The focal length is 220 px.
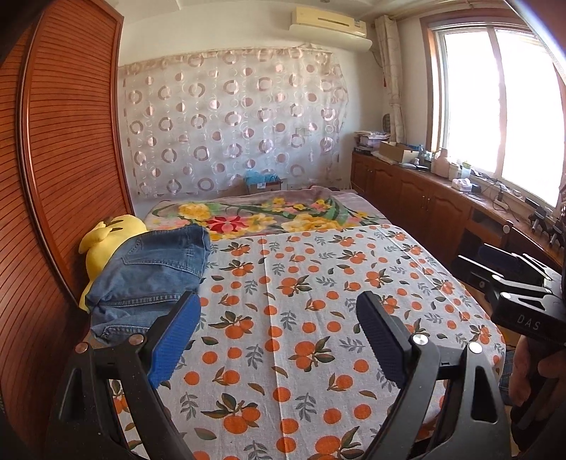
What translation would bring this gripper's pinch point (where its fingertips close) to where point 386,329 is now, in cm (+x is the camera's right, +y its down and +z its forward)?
(4.6, 0.4, -5.3)

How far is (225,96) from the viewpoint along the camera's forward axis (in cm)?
162.2

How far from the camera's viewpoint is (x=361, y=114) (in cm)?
194.4

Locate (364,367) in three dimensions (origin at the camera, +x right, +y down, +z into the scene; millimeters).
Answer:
(110, 165, 226)

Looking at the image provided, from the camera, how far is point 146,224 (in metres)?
1.021

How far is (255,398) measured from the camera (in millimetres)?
197

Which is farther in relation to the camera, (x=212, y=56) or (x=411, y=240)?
(x=212, y=56)

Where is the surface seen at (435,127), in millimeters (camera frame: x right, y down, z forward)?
(1428, -998, 1399)

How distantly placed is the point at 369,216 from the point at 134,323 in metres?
1.248

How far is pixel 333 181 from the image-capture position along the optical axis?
222.4cm

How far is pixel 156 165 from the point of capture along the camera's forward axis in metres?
1.766

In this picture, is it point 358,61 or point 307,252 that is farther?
point 358,61

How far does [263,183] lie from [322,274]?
166.7 cm

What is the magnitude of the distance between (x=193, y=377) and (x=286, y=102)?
6.960ft

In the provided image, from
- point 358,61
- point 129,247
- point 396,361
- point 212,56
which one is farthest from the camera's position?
point 358,61

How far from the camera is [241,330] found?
0.288 m

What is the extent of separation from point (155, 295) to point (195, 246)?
0.140 m

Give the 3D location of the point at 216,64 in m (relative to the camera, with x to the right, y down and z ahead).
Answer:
(-0.545, -1.536, 1.435)

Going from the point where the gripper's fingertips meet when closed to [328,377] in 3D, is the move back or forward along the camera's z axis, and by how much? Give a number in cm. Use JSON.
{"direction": "forward", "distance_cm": 8.9}

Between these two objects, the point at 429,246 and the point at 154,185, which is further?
the point at 154,185

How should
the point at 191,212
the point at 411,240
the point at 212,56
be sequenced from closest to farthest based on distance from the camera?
the point at 411,240, the point at 191,212, the point at 212,56

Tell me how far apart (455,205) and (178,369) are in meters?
1.568

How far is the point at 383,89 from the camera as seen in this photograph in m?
1.792

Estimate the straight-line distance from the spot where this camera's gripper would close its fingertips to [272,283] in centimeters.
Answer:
24.7

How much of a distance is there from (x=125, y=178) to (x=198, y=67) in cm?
125.7

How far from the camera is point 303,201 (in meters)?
1.383

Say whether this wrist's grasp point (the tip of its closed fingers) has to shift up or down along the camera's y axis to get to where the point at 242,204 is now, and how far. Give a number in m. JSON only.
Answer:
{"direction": "up", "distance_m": 0.237}
